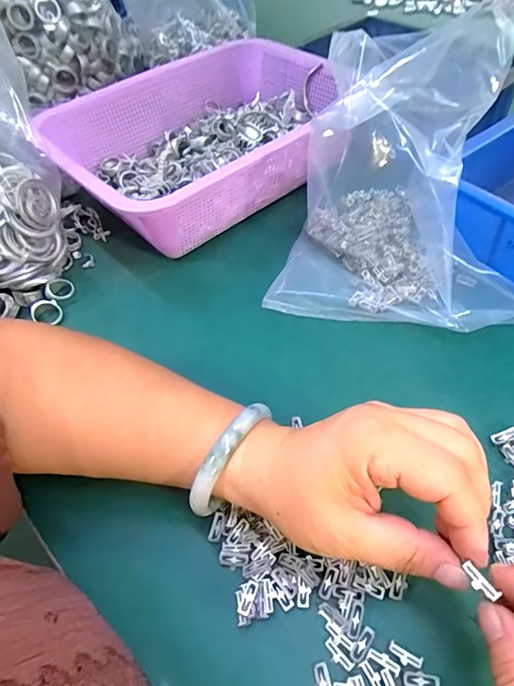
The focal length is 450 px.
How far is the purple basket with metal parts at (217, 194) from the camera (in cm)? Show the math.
Edge pixels: (69, 177), (332, 75)
Real span ≈ 29.1 cm
Span in pixels = sqrt((332 - 69)^2 + (177 - 75)^2) = 282 px
Distance from the camera = focal length * real span / span in pixels = 450 * 29.1 / 282 = 46.4 cm
